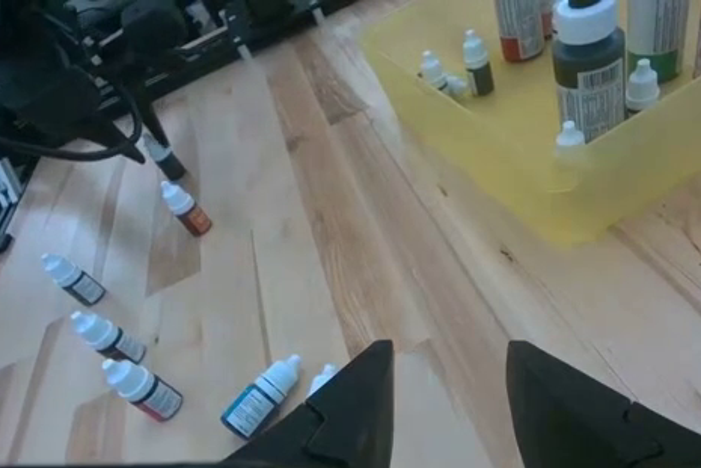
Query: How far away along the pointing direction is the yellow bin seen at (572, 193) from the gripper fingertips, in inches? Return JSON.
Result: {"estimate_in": 5.2}
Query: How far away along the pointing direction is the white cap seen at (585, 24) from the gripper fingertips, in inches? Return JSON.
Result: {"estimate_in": 6.7}
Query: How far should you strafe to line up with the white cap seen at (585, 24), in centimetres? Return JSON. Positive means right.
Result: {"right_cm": 7.7}
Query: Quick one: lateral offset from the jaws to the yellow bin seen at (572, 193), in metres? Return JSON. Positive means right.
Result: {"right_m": 0.067}
